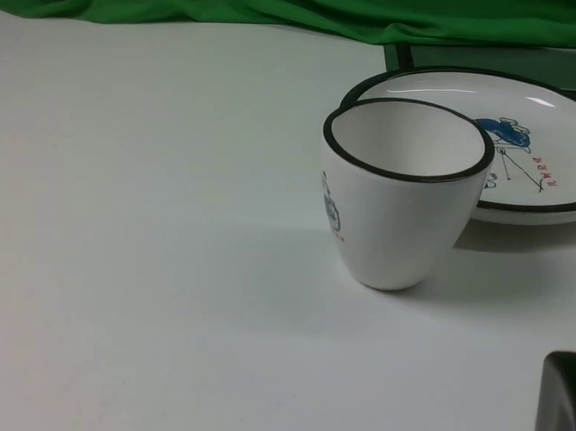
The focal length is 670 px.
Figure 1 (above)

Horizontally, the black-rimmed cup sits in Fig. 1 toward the right.
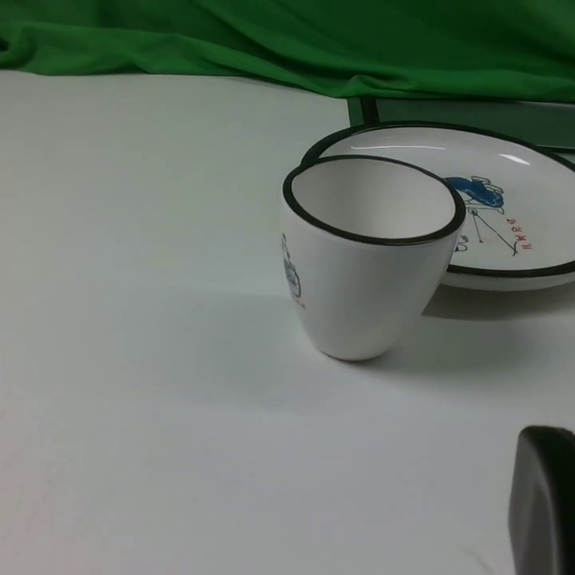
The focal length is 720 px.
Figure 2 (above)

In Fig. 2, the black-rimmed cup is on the right.
